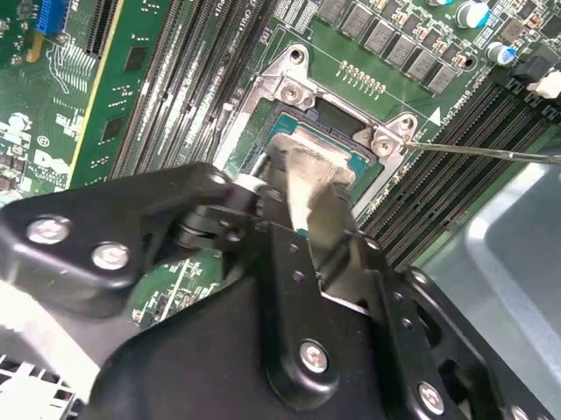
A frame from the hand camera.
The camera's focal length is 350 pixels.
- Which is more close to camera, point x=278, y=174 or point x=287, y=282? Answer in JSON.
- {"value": "point x=287, y=282"}
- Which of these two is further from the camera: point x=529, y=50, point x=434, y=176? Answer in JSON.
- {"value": "point x=434, y=176"}
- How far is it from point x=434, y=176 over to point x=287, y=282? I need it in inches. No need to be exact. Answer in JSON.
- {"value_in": 5}
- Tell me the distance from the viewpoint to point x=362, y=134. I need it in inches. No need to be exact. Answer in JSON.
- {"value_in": 6}
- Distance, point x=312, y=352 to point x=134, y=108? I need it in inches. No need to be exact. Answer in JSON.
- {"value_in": 5}
